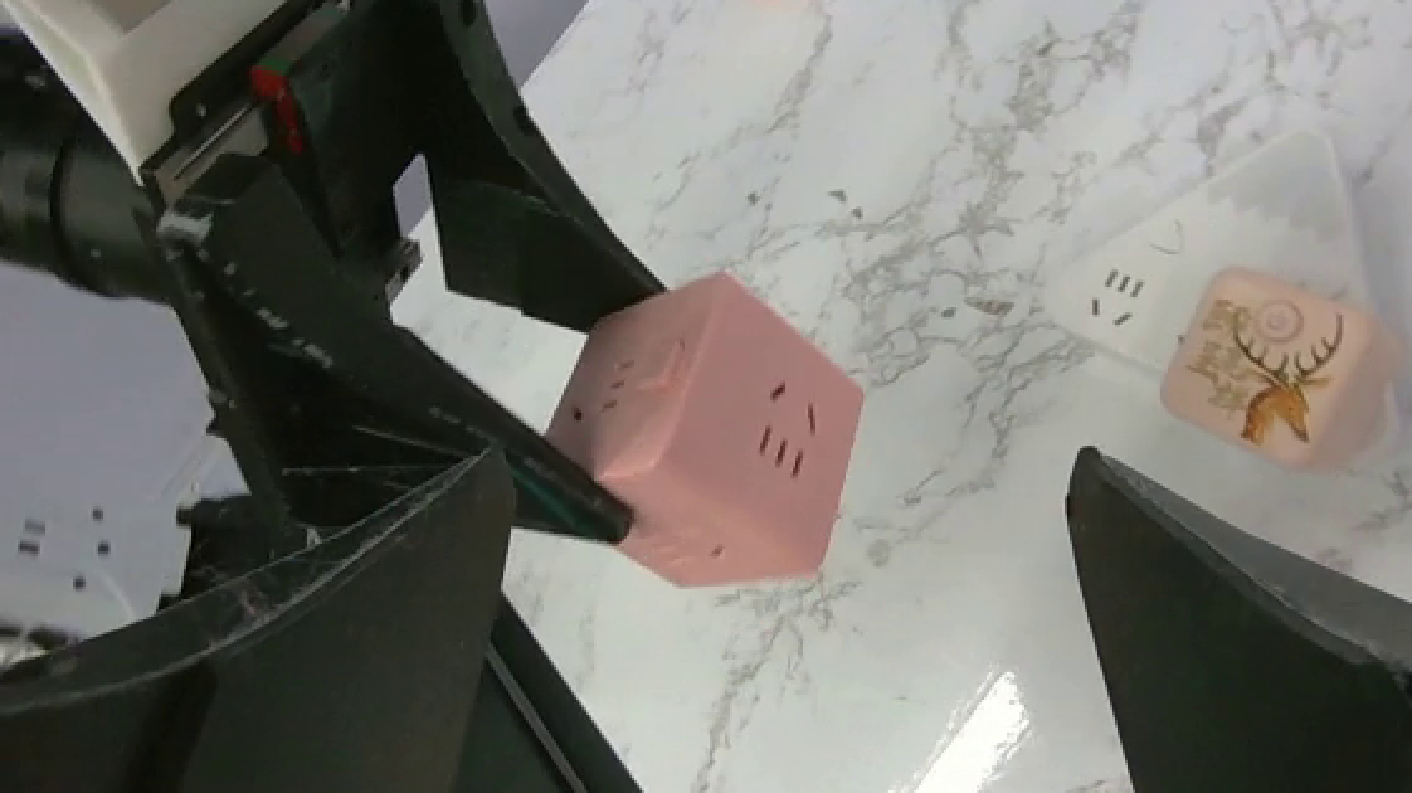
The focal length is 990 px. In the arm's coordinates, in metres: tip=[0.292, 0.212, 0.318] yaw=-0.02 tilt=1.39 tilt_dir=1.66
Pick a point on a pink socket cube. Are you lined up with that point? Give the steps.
Pink socket cube: pixel (700, 411)
Spot straight below the gripper: (1176, 714)
Gap right in the picture ≈ -0.054 m
Gap up in the picture ≈ 0.043 m
Picture right, in the arm's axes = (cos(yaw), sin(yaw)) = (cos(-0.02), sin(-0.02)) = (1.000, -0.020)
Picture up, in the arm's axes = (-sin(yaw), cos(yaw)) = (0.020, 1.000)
Move = gap right · picture right + gap up · picture up = -0.054 · (1.000, -0.020) + 0.043 · (0.020, 1.000) = (-0.053, 0.044) m
Target = tip + move = (0.292, 0.212) + (-0.053, 0.044) = (0.239, 0.256) m
Length of the move = √((-0.053)² + 0.044²) = 0.069 m
Lined up (within 0.02 m)? 0.069 ≥ 0.02, so no
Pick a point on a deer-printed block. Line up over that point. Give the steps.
Deer-printed block: pixel (1284, 368)
Spot straight below the gripper: (1176, 714)
Gap right in the picture ≈ 0.068 m
Gap up in the picture ≈ 0.092 m
Picture right, in the arm's axes = (cos(yaw), sin(yaw)) = (cos(-0.02), sin(-0.02)) = (1.000, -0.020)
Picture up, in the arm's axes = (-sin(yaw), cos(yaw)) = (0.020, 1.000)
Move = gap right · picture right + gap up · picture up = 0.068 · (1.000, -0.020) + 0.092 · (0.020, 1.000) = (0.070, 0.091) m
Target = tip + move = (0.292, 0.212) + (0.070, 0.091) = (0.362, 0.303) m
Length of the move = √(0.070² + 0.091²) = 0.115 m
Lined up to begin with (within 0.02 m)? 0.115 ≥ 0.02, so no
